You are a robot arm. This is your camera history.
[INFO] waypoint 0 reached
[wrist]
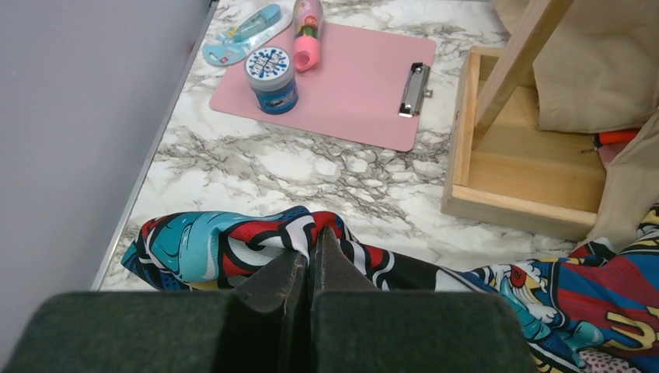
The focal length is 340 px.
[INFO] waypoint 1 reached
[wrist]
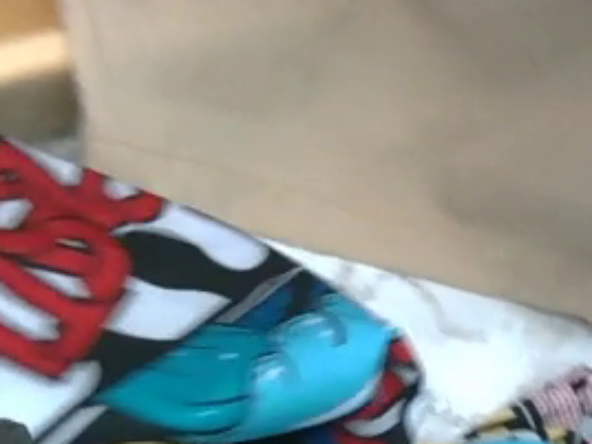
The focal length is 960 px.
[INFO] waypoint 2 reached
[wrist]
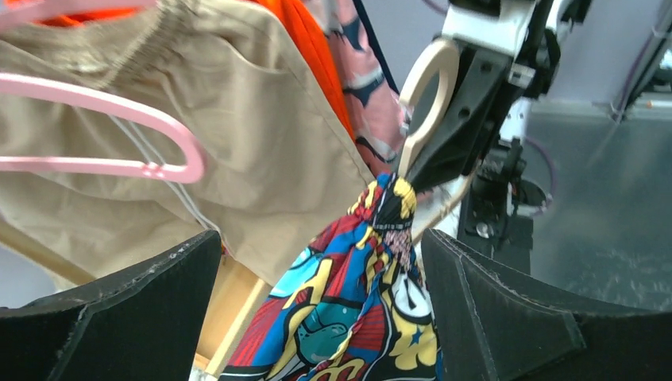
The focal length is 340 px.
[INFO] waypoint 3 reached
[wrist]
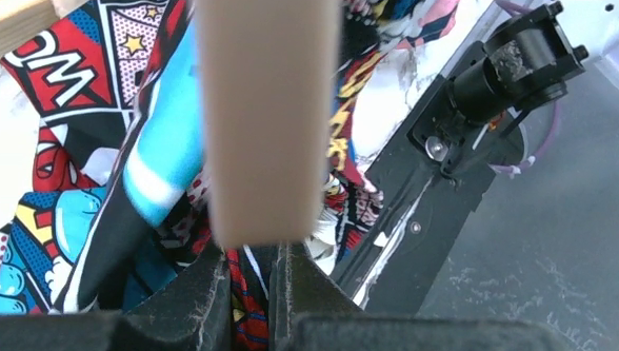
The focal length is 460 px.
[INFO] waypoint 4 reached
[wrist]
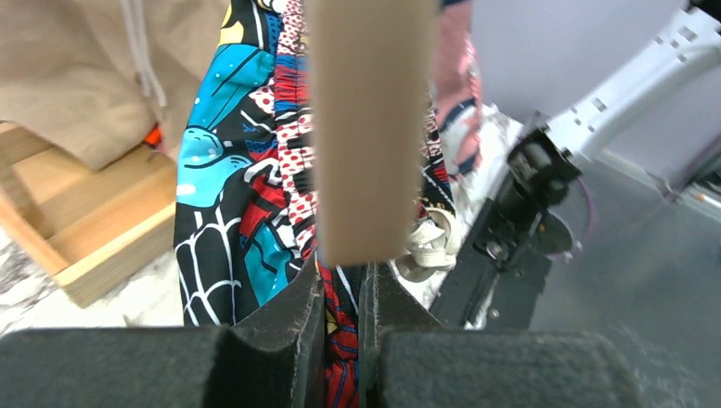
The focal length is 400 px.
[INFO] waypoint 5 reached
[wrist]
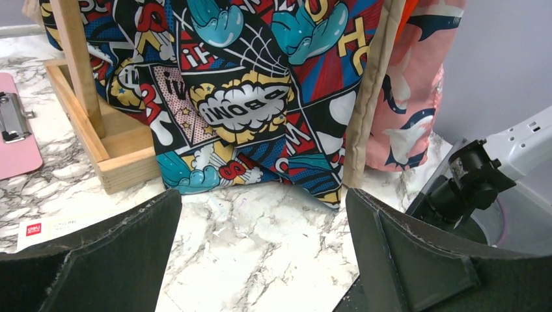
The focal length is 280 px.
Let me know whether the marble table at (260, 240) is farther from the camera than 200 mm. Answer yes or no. Yes.
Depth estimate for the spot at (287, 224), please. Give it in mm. The camera is separated from the spot at (287, 224) by 426 mm.
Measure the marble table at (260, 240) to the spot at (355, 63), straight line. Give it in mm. The 3D distance between the marble table at (260, 240) and the spot at (355, 63) comes to 261 mm.
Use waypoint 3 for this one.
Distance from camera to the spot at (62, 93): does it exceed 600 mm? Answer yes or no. No.
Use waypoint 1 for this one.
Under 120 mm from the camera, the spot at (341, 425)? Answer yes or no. No.
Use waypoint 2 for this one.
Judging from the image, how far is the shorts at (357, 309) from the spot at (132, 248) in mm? The distance separating the shorts at (357, 309) and the spot at (132, 248) is roughly 585 mm.
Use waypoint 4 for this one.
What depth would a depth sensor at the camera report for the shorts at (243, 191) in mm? The picture puts the shorts at (243, 191) at a depth of 182 mm.
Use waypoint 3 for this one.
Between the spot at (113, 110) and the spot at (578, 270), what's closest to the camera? The spot at (113, 110) and the spot at (578, 270) differ in depth, and the closer of them is the spot at (113, 110).
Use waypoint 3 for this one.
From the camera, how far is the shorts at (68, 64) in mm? The distance from the camera to the shorts at (68, 64) is 323 mm.
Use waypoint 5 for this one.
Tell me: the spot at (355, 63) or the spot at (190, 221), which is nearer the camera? Of the two, the spot at (355, 63) and the spot at (190, 221), the one nearest the camera is the spot at (355, 63).
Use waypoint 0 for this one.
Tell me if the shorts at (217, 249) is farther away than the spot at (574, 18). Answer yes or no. No.
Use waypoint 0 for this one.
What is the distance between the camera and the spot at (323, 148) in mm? The camera sees the spot at (323, 148) at a depth of 467 mm.
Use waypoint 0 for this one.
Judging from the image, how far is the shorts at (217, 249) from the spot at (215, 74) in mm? A straight line from the shorts at (217, 249) to the spot at (215, 74) would be 468 mm long.
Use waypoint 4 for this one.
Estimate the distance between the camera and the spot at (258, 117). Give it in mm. Measured from the camera, the spot at (258, 117) is 197 mm away.
